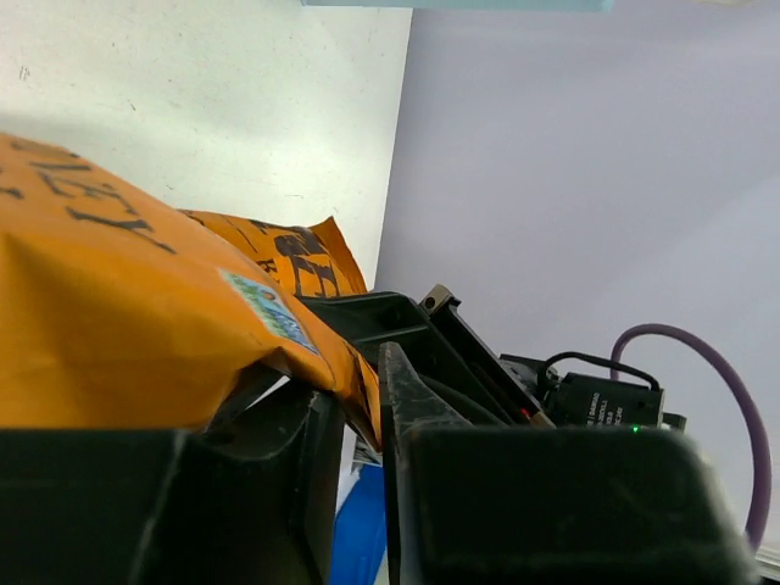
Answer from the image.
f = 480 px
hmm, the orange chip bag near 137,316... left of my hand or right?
Left
